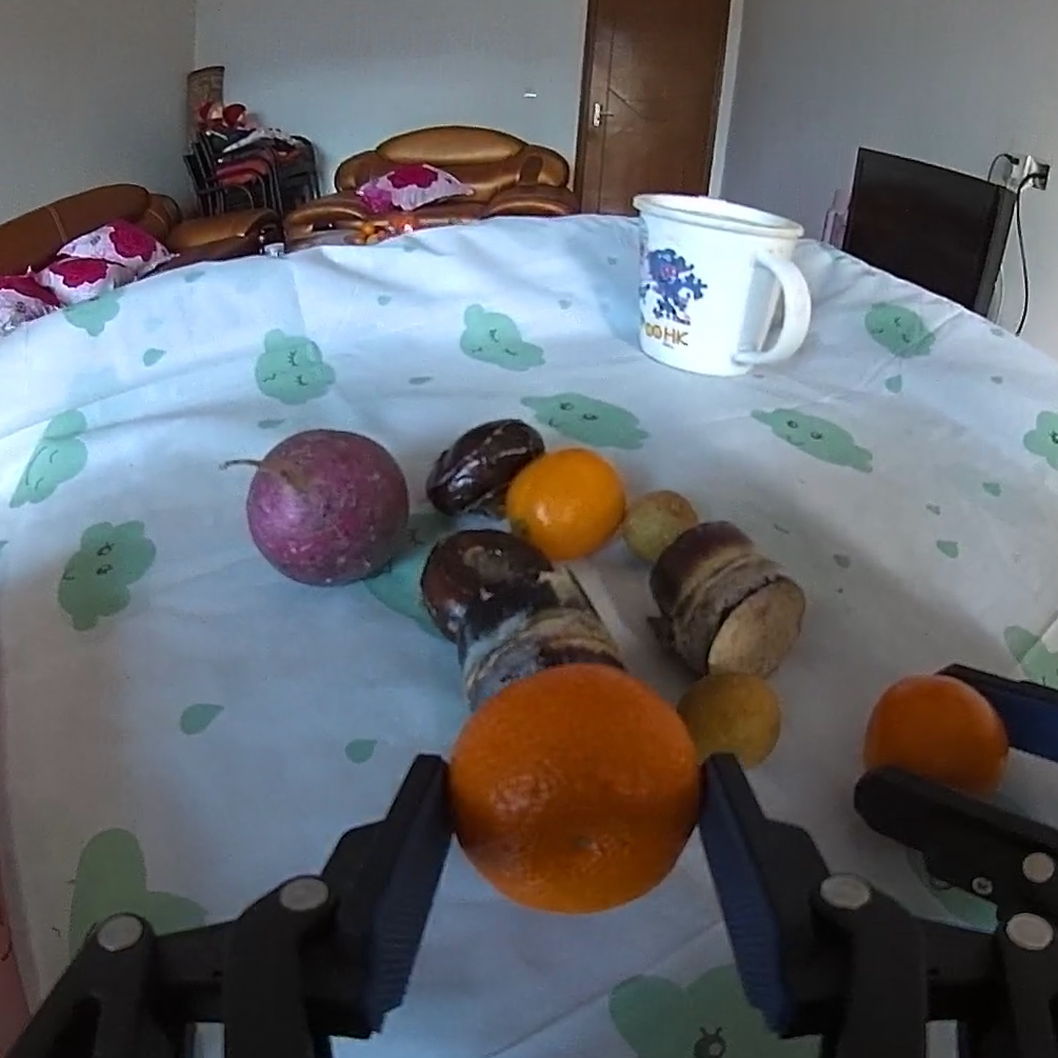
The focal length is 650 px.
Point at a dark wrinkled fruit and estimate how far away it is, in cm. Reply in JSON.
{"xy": [473, 478], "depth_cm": 21.1}
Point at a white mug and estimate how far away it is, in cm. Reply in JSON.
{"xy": [718, 270], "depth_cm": 30.4}
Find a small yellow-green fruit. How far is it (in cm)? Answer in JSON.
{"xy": [730, 712], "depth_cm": 14.9}
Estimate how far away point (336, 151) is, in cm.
313.1
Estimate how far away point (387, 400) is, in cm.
29.4
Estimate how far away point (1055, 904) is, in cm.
8.4
